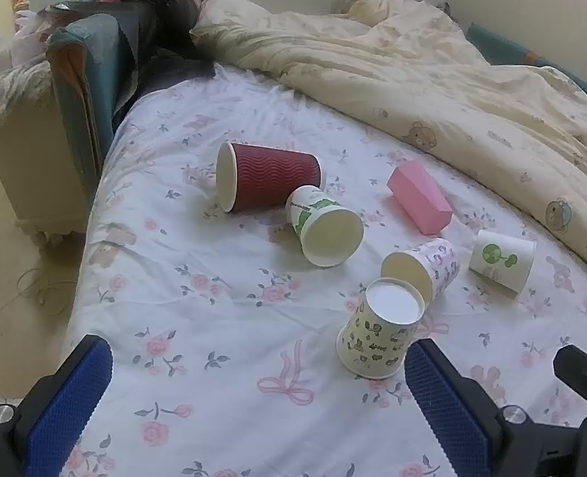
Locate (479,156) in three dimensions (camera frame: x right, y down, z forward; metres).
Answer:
(0.321, -0.138, 0.522)

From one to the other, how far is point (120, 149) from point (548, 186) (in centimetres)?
69.6

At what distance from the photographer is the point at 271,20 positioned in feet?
3.522

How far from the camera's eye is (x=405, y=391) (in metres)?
0.283

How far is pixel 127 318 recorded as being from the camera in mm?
280

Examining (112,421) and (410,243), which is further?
(410,243)

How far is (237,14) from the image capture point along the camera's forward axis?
968mm

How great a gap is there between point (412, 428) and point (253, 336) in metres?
0.166

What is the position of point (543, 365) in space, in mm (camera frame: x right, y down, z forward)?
(291, 142, 302)

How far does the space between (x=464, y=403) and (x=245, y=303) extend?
10.67 inches

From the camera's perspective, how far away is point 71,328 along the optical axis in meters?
0.269

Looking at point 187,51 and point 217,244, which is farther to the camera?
point 187,51

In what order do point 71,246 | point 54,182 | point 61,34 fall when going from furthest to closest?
1. point 71,246
2. point 54,182
3. point 61,34

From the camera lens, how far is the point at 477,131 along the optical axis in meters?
0.539

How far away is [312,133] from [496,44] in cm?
120.5

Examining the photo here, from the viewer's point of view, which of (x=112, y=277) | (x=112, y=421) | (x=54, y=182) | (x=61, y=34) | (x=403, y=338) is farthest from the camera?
(x=54, y=182)

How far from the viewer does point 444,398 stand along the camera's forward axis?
0.279ft

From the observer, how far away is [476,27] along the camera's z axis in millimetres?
1256

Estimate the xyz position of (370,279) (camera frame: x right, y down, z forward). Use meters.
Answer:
(0.087, 0.045, 0.379)

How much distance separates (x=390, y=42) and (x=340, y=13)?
0.396 m

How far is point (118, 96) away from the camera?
53.0 centimetres

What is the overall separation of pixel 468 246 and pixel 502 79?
0.702 metres

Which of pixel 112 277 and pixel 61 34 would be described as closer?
pixel 112 277
